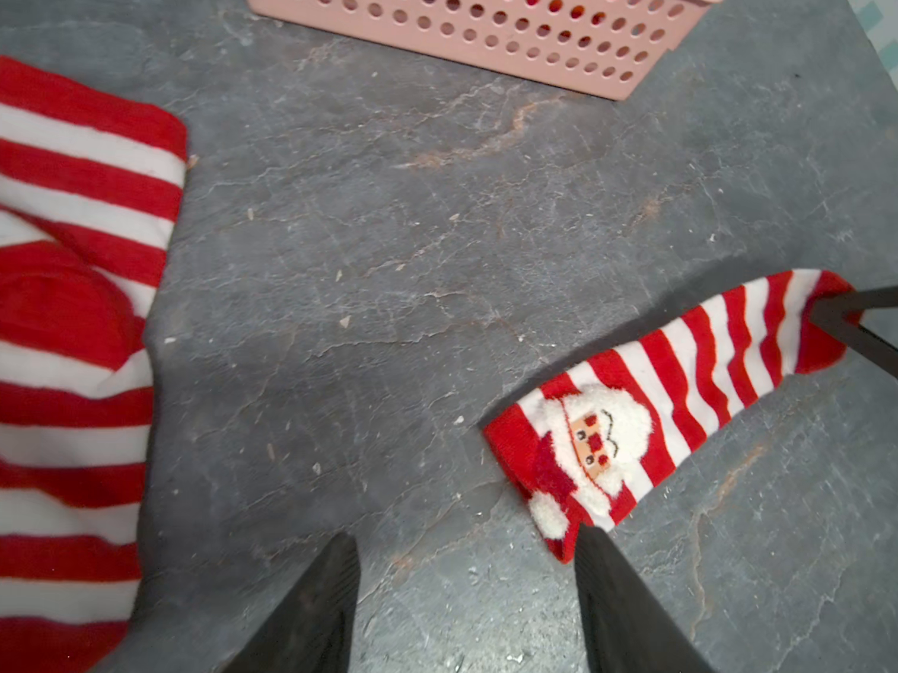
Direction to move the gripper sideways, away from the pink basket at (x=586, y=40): left.
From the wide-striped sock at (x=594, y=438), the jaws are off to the left as seen in the photo.
